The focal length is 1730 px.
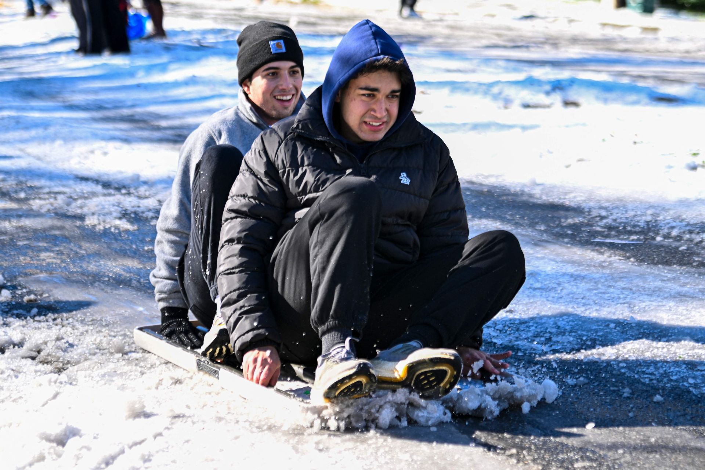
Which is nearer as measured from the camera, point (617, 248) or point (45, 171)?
point (617, 248)

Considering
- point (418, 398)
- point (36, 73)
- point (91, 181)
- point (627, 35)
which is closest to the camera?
point (418, 398)

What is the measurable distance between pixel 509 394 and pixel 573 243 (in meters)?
4.39

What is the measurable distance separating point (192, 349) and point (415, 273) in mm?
1058

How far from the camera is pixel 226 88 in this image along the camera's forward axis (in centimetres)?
2128

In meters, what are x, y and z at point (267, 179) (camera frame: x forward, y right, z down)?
(5.84, -0.29, -0.19)

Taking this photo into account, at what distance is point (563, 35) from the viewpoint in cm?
3603

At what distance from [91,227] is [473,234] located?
7.45 feet

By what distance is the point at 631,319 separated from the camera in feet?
24.4

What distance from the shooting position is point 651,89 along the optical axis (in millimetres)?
18719

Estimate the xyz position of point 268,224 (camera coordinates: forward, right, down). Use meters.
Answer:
(5.87, -0.28, -0.04)

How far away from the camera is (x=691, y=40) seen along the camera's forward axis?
3462cm

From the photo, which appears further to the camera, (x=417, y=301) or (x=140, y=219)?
(x=140, y=219)

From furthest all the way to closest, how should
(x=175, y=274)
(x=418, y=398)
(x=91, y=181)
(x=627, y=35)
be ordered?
1. (x=627, y=35)
2. (x=91, y=181)
3. (x=175, y=274)
4. (x=418, y=398)

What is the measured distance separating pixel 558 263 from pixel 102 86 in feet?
47.5

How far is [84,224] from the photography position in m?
10.4

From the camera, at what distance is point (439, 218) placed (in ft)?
20.1

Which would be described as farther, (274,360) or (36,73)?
(36,73)

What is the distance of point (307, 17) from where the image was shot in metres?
42.1

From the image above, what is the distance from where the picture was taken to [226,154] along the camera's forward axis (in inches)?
248

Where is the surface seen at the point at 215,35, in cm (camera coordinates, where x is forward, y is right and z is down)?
(3187, -252, -367)

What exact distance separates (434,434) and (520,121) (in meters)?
11.5

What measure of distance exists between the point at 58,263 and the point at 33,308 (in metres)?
1.43
